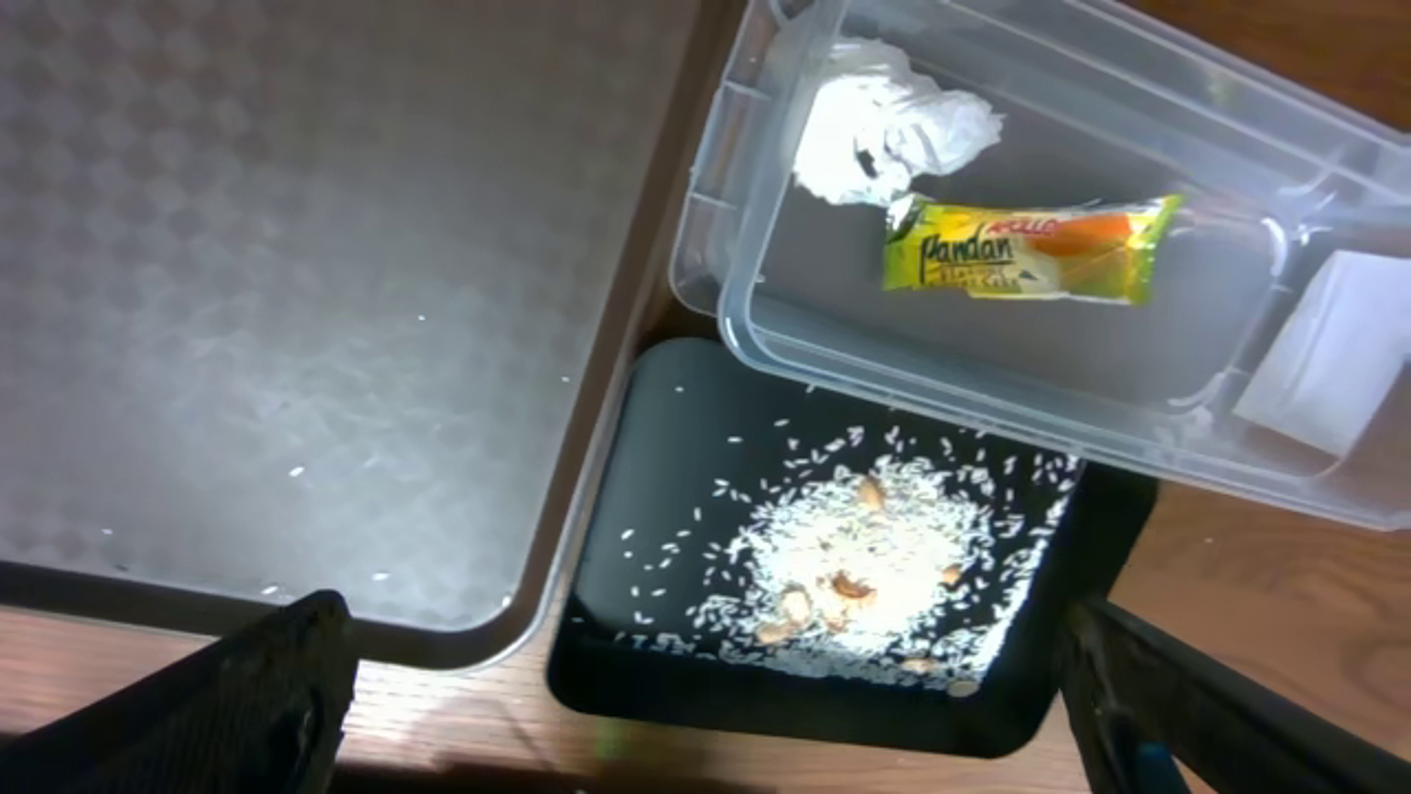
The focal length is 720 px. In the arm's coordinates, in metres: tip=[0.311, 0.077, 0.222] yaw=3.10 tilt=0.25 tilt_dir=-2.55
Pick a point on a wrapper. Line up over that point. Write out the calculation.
Wrapper: pixel (1030, 248)
Spot straight below the gripper: (597, 328)
Offset right in the picture: about 0.191 m
Offset up in the picture: about 0.035 m
Picture right, in the arm's axes = (cos(yaw), sin(yaw)) = (cos(3.10), sin(3.10)) = (-0.999, 0.042)
Picture up, in the arm's axes = (-sin(yaw), cos(yaw)) = (-0.042, -0.999)
Move = offset right * picture right + offset up * picture up = 0.191 * (-0.999, 0.042) + 0.035 * (-0.042, -0.999) = (-0.192, -0.027) m
New position = tip + move = (0.311, 0.077) + (-0.192, -0.027) = (0.119, 0.050) m
Length of the move = sqrt((-0.192)^2 + (-0.027)^2) = 0.194 m
Already lined up (within 0.02 m)? 0.194 >= 0.02, so no
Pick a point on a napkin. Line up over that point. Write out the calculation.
Napkin: pixel (894, 129)
Spot straight below the gripper: (597, 328)
Offset right in the picture: about 0.110 m
Offset up in the picture: about 0.081 m
Picture right, in the arm's axes = (cos(yaw), sin(yaw)) = (cos(3.10), sin(3.10)) = (-0.999, 0.042)
Picture up, in the arm's axes = (-sin(yaw), cos(yaw)) = (-0.042, -0.999)
Move = offset right * picture right + offset up * picture up = 0.110 * (-0.999, 0.042) + 0.081 * (-0.042, -0.999) = (-0.113, -0.076) m
New position = tip + move = (0.311, 0.077) + (-0.113, -0.076) = (0.198, 0.001) m
Length of the move = sqrt((-0.113)^2 + (-0.076)^2) = 0.136 m
Already lined up (within 0.02 m)? 0.136 >= 0.02, so no
